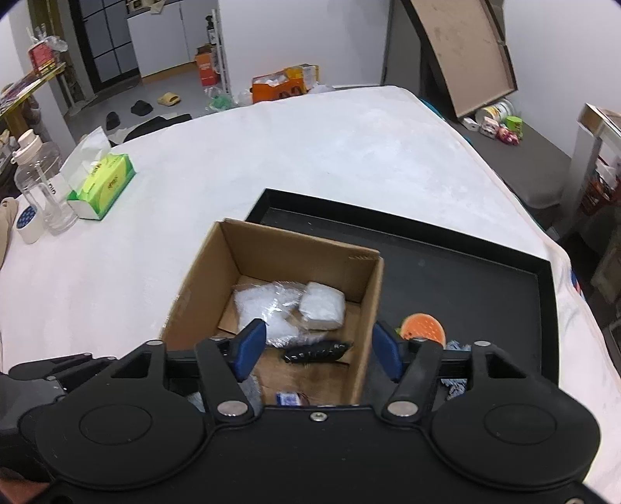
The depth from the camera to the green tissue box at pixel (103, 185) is 16 in.
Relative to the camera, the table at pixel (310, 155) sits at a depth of 19 in.
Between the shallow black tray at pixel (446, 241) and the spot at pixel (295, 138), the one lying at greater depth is the spot at pixel (295, 138).
